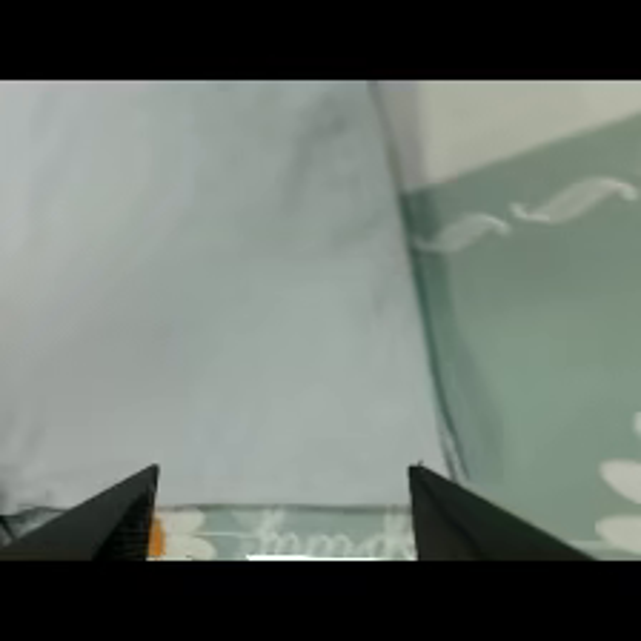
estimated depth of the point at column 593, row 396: 21.2 centimetres
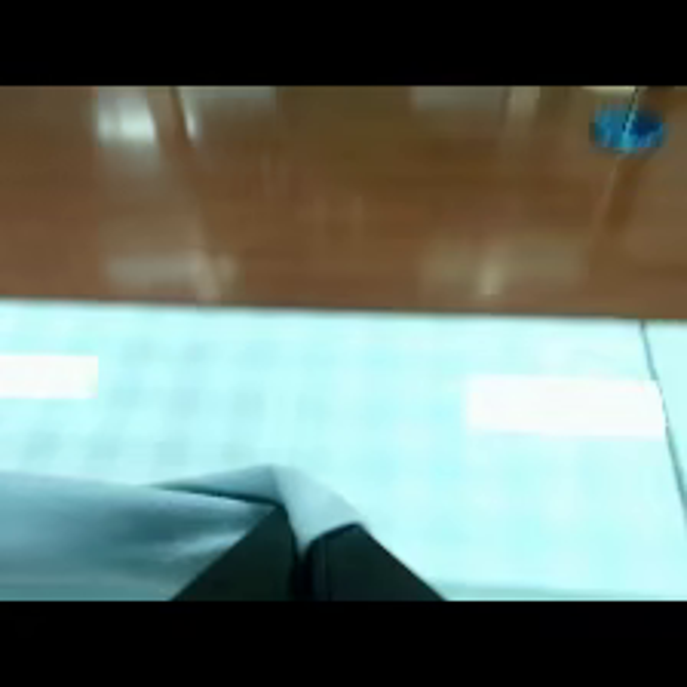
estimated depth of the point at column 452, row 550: 52.6 centimetres
